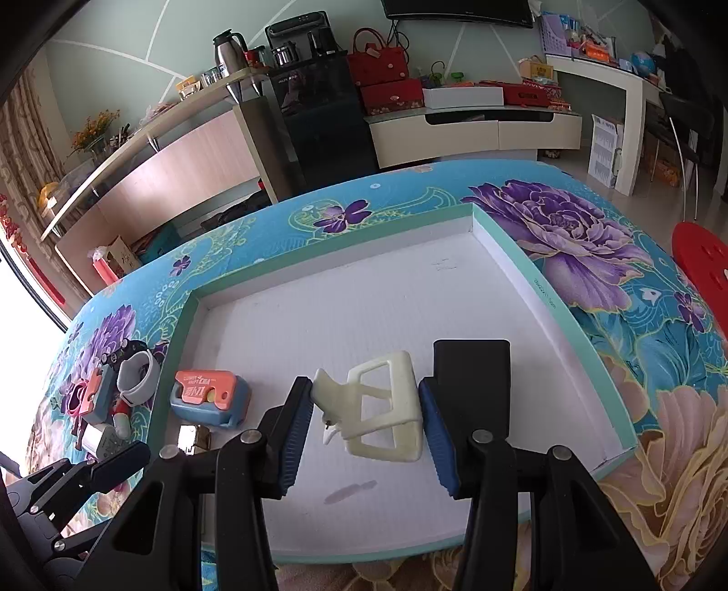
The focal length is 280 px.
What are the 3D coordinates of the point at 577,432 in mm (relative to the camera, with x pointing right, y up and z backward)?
(122, -68, -113)

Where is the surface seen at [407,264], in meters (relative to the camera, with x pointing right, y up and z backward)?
(0.038, 0.041, -0.233)

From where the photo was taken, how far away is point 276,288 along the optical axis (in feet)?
0.837

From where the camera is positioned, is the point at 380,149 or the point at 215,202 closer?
the point at 380,149

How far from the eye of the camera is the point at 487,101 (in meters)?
0.976

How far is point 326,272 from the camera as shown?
251 mm

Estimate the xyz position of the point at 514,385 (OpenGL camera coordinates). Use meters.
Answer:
(0.090, -0.043, -0.144)

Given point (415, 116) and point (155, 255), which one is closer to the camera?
point (415, 116)

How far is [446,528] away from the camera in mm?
104

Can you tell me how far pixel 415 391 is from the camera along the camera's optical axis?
113 millimetres

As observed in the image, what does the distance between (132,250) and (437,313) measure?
181.8cm

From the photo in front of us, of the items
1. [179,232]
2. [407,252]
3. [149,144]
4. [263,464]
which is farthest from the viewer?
[179,232]

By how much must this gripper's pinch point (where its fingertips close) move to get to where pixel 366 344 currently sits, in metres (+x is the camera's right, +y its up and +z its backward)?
(0.001, 0.015, -0.061)

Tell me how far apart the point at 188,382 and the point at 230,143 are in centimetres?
135.1

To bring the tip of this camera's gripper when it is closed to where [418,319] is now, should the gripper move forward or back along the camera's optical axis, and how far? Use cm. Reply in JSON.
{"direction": "forward", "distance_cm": 6.4}

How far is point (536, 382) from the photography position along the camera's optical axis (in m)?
0.141

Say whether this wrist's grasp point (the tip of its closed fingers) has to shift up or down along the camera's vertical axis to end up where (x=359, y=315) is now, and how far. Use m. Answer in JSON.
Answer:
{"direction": "up", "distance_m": 0.034}

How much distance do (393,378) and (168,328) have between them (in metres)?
0.282

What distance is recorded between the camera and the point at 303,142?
1.014 meters

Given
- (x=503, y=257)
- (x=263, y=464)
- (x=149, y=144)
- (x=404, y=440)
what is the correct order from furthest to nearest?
(x=149, y=144), (x=503, y=257), (x=404, y=440), (x=263, y=464)

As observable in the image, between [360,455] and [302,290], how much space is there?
0.543ft

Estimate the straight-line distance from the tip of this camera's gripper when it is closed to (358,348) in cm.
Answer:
6.2

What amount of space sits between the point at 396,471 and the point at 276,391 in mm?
98

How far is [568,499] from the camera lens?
0.146 feet

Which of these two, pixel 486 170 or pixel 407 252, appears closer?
pixel 407 252

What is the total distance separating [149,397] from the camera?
207 mm

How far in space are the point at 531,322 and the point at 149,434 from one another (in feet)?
0.941
